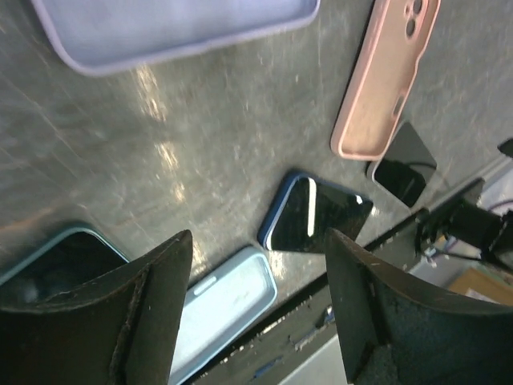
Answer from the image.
Query: gripper close to the lavender case at (177, 27): should it move right or left to line up?
A: right B: left
Result: B
Query: is the light blue case at (225, 308) right of the gripper?
A: No B: Yes
Result: A
Query: Suppose the blue-edged phone at (313, 212) doesn't move. Would the lavender case at (177, 27) have to travel farther from the camera or closer to the camera to reach it?
A: closer B: farther
Result: B
Query: Is the blue-edged phone at (313, 212) left or right of the fingertips from this viewpoint?
A: left B: right
Result: B
Query: Would a robot that picked up the light blue case at (225, 308) and carried it to the lavender case at (177, 27) need to move it farther from the camera or closer to the camera?
A: closer B: farther
Result: A
